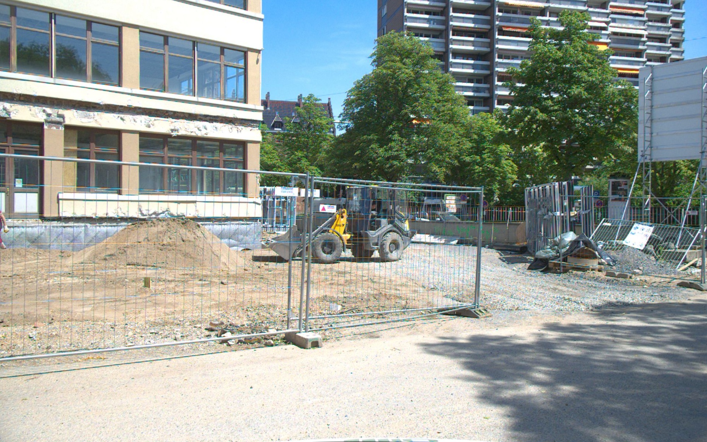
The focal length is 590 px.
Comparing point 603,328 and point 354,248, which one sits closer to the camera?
point 603,328

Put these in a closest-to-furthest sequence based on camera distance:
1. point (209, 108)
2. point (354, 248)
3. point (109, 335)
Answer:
point (109, 335) → point (354, 248) → point (209, 108)

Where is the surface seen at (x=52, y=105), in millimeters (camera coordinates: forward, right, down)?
(23103, -11902, -4154)

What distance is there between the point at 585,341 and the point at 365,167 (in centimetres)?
3341

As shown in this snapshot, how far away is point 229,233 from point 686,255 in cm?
1873

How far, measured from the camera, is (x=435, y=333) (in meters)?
7.99

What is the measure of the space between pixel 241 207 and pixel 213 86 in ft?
25.8

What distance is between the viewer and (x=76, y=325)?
766cm

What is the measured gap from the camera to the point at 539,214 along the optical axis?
67.3 ft

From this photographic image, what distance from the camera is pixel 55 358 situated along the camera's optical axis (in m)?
6.13

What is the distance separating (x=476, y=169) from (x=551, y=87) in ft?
73.9

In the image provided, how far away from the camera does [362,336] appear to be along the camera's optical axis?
770cm

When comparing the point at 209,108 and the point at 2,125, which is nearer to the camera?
the point at 2,125

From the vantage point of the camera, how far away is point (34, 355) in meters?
6.19

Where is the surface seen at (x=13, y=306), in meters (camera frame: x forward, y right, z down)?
(9.71, -5.64, 1.39)

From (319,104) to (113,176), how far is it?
24154 millimetres

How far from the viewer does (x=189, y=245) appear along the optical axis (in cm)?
1621

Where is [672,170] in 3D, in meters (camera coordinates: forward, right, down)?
(42.54, 22.38, -3.18)

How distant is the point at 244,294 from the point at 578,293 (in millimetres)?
6812

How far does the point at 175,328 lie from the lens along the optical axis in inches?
310

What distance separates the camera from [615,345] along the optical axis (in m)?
7.30

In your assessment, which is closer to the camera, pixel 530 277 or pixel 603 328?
pixel 603 328

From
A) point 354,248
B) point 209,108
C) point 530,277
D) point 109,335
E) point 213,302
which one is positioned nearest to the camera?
point 109,335
